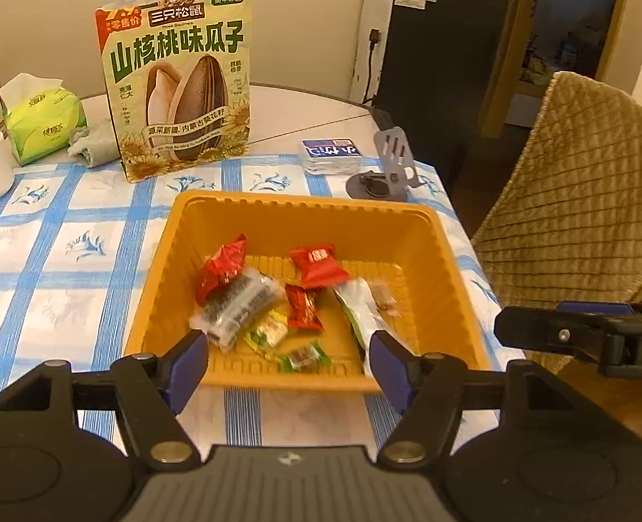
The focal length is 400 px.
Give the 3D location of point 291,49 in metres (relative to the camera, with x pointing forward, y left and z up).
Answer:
(1.070, 0.079, 0.629)

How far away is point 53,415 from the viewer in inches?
2.42

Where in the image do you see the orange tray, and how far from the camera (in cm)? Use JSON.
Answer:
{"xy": [452, 271], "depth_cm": 35.7}

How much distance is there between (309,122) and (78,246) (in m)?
0.448

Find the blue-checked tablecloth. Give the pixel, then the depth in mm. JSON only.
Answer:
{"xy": [6, 277], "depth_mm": 349}

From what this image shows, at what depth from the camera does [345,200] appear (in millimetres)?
410

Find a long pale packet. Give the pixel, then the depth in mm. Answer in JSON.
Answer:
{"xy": [361, 309], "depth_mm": 363}

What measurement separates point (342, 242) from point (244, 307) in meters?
0.134

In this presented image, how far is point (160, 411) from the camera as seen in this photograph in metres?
0.072

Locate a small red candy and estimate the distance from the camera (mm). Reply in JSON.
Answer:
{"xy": [302, 309], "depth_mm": 363}

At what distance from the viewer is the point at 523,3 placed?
189.5cm

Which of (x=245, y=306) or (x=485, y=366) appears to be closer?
(x=485, y=366)

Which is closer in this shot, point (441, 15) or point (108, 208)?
point (108, 208)

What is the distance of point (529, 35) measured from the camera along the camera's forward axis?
2047mm

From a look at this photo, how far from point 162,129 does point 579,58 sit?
442.1cm

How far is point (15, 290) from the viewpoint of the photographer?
339mm

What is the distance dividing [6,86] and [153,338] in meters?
0.510

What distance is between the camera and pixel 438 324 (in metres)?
0.354

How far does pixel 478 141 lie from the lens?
2.528 meters

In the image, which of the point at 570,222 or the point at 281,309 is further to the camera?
the point at 570,222

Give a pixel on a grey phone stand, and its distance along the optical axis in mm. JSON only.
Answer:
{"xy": [385, 170], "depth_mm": 483}

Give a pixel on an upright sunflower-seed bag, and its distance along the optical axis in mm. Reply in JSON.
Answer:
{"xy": [177, 87], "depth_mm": 441}

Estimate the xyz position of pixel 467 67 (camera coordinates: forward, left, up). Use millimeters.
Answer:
(846, -367, 463)
